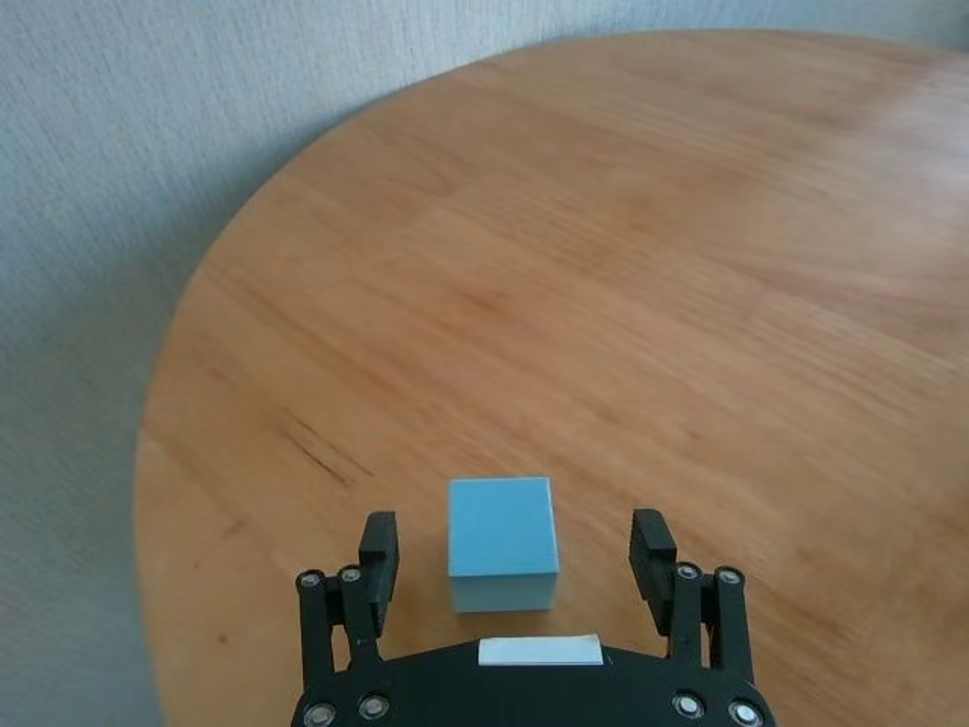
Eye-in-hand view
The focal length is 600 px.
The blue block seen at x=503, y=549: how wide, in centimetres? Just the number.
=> 3.0
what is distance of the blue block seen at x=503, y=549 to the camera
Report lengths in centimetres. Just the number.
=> 16.4
